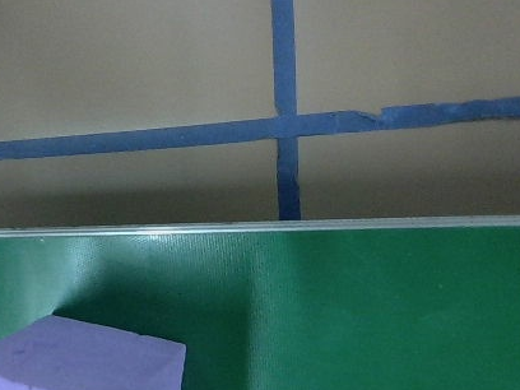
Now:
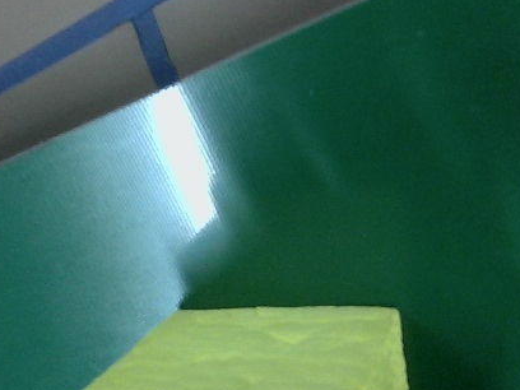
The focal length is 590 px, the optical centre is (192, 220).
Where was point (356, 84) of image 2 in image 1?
[496, 273]
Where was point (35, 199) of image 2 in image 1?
[202, 265]
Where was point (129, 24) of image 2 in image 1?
[273, 141]
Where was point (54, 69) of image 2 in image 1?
[193, 150]
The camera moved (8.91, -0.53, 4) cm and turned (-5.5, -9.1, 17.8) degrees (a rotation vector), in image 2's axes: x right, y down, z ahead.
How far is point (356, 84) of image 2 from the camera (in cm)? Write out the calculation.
Same point in image 1: (496, 273)
Lens distortion: small
Without the rotation = (496, 273) rotated by (5.5, 9.1, -17.8) degrees = (619, 98)
Disparity in x = 619 - 356 = 263 px
Pixels from centre = 619 - 192 = 427 px
Depth = (focal length * move right - pixels from centre * move ahead) / disparity = (590 * 8.91 - 427 * 4) / 263 = (5256.9 - 1708) / 263 = 3548.9 / 263 = 13.5 cm
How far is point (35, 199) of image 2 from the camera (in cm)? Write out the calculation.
Same point in image 1: (202, 265)
Lens distortion: small
Without the rotation = (202, 265) rotated by (5.5, 9.1, -17.8) degrees = (300, 189)
Disparity in x = 300 - 35 = 265 px
Pixels from centre = 300 - 192 = 108 px
Depth = (focal length * move right - pixels from centre * move ahead) / disparity = (590 * 8.91 - 108 * 4) / 265 = (5256.9 - 432) / 265 = 4824.9 / 265 = 18.2 cm
